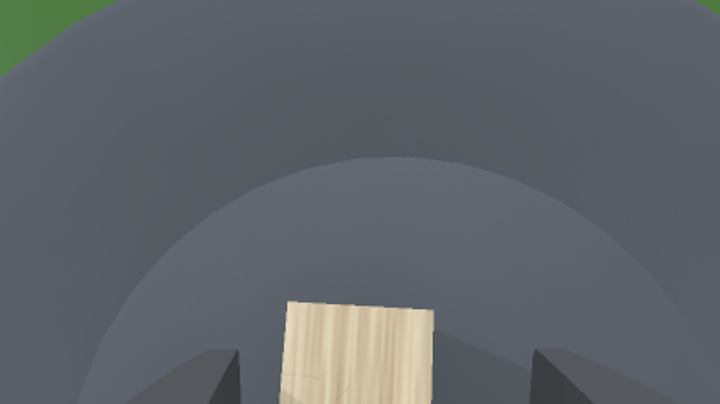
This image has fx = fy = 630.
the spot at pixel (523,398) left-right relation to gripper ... Right
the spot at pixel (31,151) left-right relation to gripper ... Left
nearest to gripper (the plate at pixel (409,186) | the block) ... The block
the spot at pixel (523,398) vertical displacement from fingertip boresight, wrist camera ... Down 0.8 cm
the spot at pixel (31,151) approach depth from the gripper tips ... 2.8 cm
